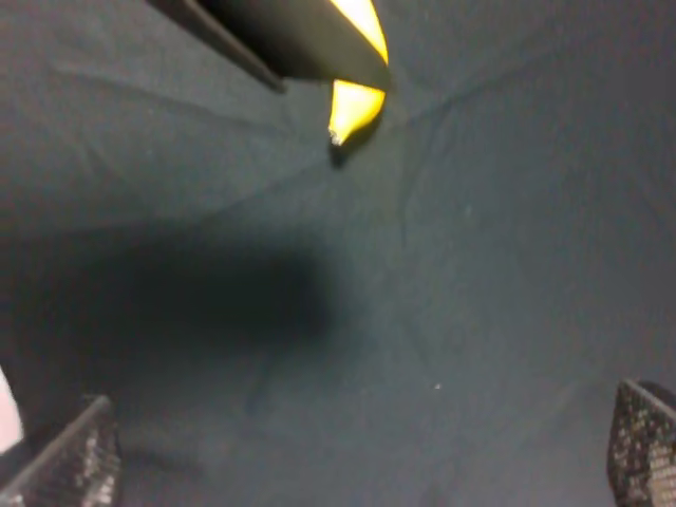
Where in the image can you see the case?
[268,32]

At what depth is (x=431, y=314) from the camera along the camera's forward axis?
0.412 m

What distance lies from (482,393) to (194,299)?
0.191 metres

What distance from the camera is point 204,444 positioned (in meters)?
0.385

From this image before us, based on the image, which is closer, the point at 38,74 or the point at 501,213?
the point at 38,74

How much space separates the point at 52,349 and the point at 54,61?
167 mm

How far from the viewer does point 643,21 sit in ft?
1.477

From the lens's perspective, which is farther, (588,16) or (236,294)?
(588,16)

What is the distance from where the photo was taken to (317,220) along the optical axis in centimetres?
40.3

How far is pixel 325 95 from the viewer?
408mm

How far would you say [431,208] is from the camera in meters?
0.416

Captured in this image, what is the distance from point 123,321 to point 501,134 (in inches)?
10.50

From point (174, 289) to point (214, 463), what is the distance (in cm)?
10.6

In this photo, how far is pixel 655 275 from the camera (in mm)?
442

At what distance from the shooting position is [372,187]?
0.410 m

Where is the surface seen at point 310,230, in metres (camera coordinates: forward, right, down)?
(0.402, -0.019, -0.015)

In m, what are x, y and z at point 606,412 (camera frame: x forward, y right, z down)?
(0.429, 0.176, 0.104)
